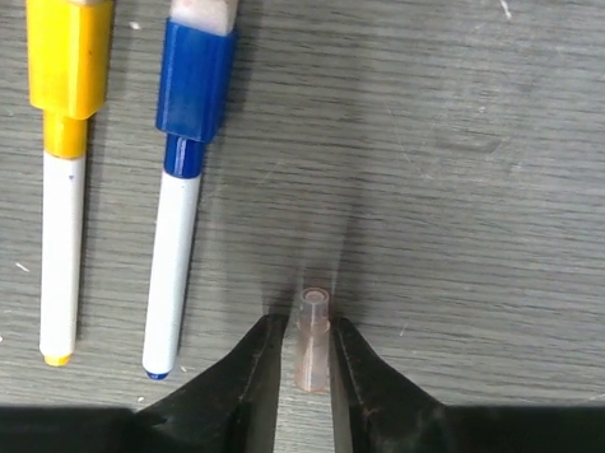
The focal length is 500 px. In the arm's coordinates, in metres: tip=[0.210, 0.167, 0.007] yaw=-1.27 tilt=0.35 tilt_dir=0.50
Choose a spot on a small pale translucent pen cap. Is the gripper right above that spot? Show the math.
Small pale translucent pen cap: pixel (313, 306)
Where the gripper would land: (304, 326)
Offset right in the image ≈ 0.002 m
Offset up in the image ≈ 0.007 m
Image right, in the arm's axes = (cos(yaw), sin(yaw)) = (cos(-1.27), sin(-1.27)) = (0.296, -0.955)
Image up, in the arm's axes = (-sin(yaw), cos(yaw)) = (0.955, 0.296)
Move = offset right · image right + offset up · image up = 0.002 · (0.296, -0.955) + 0.007 · (0.955, 0.296) = (0.007, 0.000) m
Goal = tip + move = (0.210, 0.167) + (0.007, 0.000) = (0.217, 0.167) m
Length of the move = √(0.007² + 0.000²) = 0.007 m
Lined up (within 0.02 m)? 0.007 < 0.02, so yes
